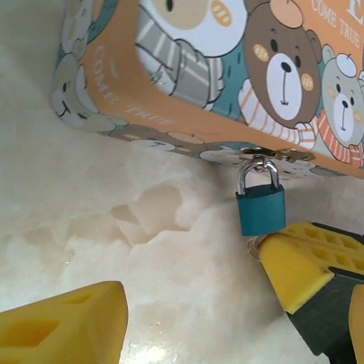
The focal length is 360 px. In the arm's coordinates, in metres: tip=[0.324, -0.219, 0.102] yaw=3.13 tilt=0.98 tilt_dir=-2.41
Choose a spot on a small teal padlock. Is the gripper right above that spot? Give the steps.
Small teal padlock: at (261, 206)
Where the gripper would land: (89, 270)
Gap right in the picture ≈ 0.067 m
Gap up in the picture ≈ 0.029 m
Picture right, in the arm's axes = (cos(yaw), sin(yaw)) = (cos(3.13), sin(3.13)) = (-1.000, 0.012)
Picture up, in the arm's axes = (-sin(yaw), cos(yaw)) = (-0.012, -1.000)
Move = gap right · picture right + gap up · picture up = 0.067 · (-1.000, 0.012) + 0.029 · (-0.012, -1.000) = (-0.067, -0.028) m
Goal = tip + move = (0.324, -0.219) + (-0.067, -0.028) = (0.257, -0.247) m
Length of the move = √((-0.067)² + (-0.028)²) = 0.073 m
Lined up (within 0.02 m)? 0.073 ≥ 0.02, so no
